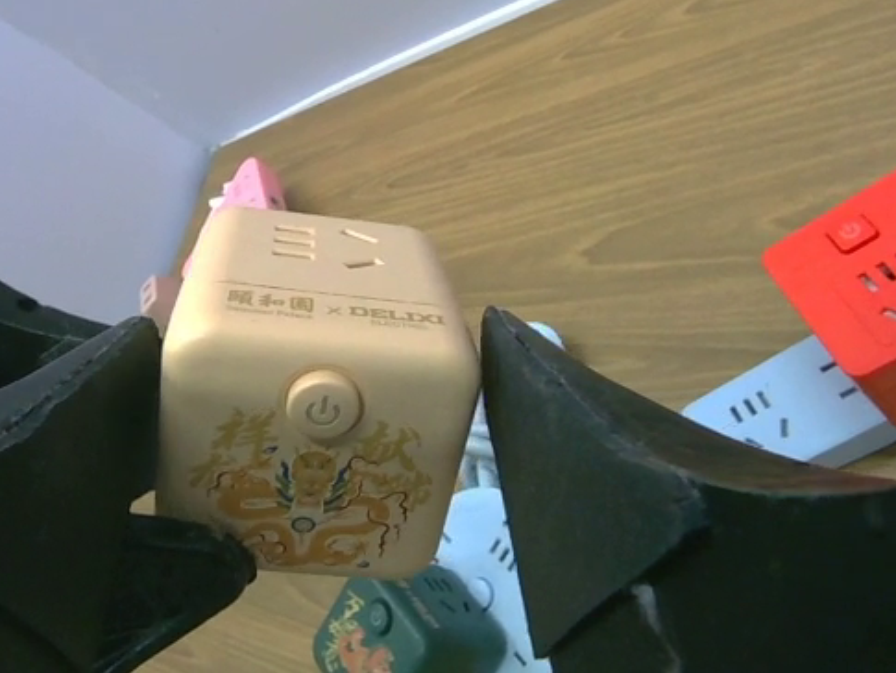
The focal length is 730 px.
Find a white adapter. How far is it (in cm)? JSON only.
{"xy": [793, 407], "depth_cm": 29.5}
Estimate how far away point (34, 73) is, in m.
0.86
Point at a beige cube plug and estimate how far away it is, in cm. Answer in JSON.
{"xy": [322, 389], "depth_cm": 12.0}
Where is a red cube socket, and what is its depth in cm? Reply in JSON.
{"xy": [854, 269], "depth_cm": 24.7}
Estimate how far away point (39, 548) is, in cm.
9.8
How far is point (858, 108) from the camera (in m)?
0.36
